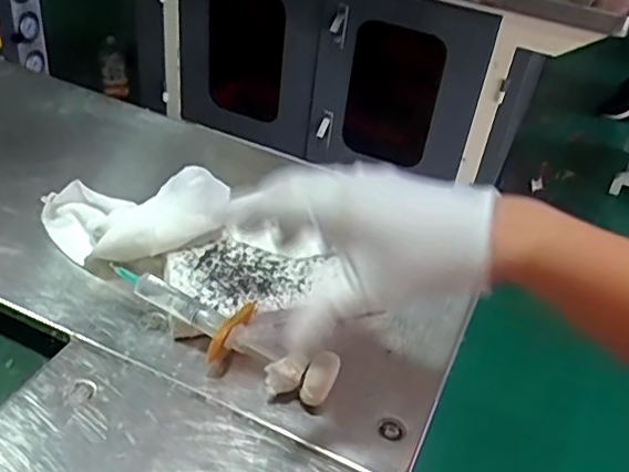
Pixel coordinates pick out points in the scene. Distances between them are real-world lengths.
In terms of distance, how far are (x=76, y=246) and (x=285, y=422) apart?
0.221m

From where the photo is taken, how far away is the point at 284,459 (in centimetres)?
38.3

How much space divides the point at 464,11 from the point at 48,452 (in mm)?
1445

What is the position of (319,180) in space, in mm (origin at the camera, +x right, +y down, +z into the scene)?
(3, -30, 346)

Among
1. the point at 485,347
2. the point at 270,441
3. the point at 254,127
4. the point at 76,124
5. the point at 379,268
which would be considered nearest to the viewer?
the point at 379,268

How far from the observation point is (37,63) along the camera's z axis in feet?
5.655

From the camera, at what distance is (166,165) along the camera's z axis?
0.597 metres

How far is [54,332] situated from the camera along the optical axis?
1.458ft

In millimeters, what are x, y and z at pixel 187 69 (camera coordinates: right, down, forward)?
(-363, -477, 1846)

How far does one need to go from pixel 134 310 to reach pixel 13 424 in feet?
0.365

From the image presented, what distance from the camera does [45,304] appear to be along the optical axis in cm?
45.9

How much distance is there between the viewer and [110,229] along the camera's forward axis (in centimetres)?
48.9

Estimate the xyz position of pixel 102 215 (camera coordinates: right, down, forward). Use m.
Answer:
(-0.168, -0.016, 0.512)

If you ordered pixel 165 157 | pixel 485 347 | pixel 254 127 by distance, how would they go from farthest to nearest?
pixel 254 127, pixel 485 347, pixel 165 157

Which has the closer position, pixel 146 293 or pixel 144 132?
pixel 146 293

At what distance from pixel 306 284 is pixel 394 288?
6.32 inches

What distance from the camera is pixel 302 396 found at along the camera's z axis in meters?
0.405

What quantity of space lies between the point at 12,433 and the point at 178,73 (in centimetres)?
163.9

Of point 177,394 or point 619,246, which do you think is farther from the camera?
point 177,394

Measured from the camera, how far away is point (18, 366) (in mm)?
450

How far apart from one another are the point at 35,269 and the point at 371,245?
0.926ft

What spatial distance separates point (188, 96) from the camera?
1906 millimetres

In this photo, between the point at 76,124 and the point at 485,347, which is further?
the point at 485,347
